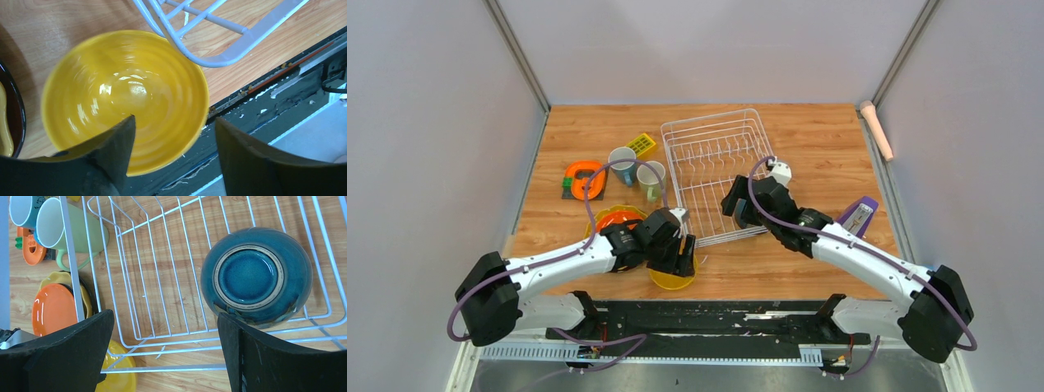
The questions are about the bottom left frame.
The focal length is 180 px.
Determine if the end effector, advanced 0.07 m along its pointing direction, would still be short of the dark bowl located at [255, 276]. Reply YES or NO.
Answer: NO
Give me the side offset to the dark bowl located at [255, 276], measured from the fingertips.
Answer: Right 83 mm
